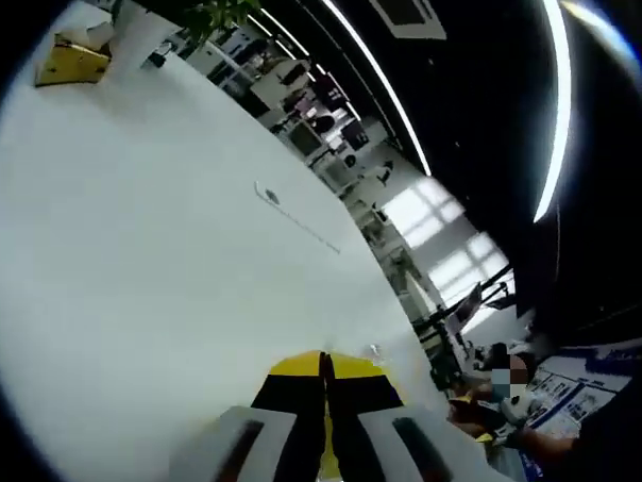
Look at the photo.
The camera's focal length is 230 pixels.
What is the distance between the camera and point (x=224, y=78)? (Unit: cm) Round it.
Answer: 203 centimetres
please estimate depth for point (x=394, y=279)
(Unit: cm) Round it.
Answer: 469 centimetres
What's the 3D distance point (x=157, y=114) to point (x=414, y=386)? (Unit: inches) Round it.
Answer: 30 inches
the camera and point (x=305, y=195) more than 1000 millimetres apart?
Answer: No
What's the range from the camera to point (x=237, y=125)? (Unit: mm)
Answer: 563 millimetres
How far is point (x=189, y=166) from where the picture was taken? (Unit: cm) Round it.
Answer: 27 centimetres
